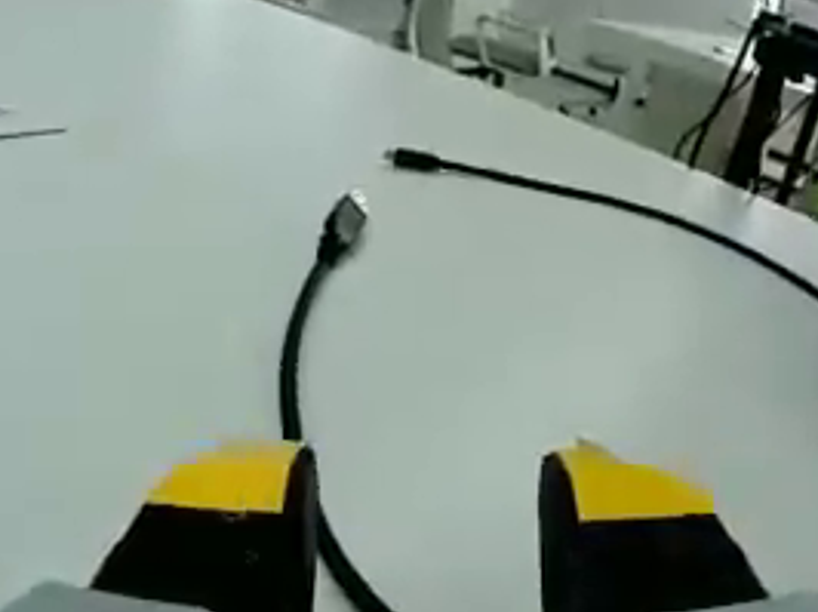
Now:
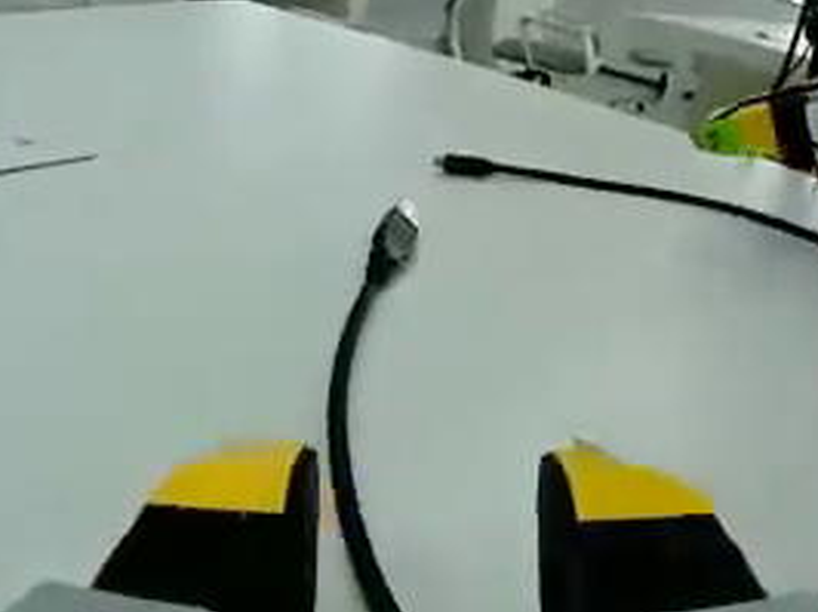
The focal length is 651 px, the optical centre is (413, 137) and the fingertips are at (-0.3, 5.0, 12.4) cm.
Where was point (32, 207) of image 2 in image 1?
[5, 178]
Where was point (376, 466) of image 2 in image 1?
[326, 433]
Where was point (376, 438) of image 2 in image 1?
[327, 412]
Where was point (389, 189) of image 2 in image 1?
[340, 178]
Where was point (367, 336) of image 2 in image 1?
[317, 313]
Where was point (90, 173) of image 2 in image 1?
[61, 147]
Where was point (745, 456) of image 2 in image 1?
[691, 451]
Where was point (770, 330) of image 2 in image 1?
[696, 333]
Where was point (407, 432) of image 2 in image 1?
[361, 411]
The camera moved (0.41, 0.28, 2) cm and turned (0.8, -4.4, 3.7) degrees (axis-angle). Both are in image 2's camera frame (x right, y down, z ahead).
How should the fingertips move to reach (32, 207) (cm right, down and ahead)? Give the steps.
In image 1: (5, 178)
Lens distortion: too large to triangulate
Depth by eye ~ 27.2 cm
Right of the camera ~ -18.3 cm
Down from the camera ~ 3.4 cm
From the fingertips = (right, down, depth) - fingertips = (-18.3, 3.4, 27.2) - (-0.3, 5.0, 12.4) = (-18.0, -1.6, 14.8) cm
Would closing now pinch that exact spot? no
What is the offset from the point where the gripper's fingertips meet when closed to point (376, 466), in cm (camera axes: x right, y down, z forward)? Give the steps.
In image 1: (326, 433)
Lens distortion: too large to triangulate
Depth by eye ~ 16.3 cm
Right of the camera ~ -1.0 cm
Down from the camera ~ 9.1 cm
From the fingertips = (right, down, depth) - fingertips = (-1.0, 9.1, 16.3) - (-0.3, 5.0, 12.4) = (-0.7, 4.1, 3.9) cm
Would closing now pinch that exact spot? no
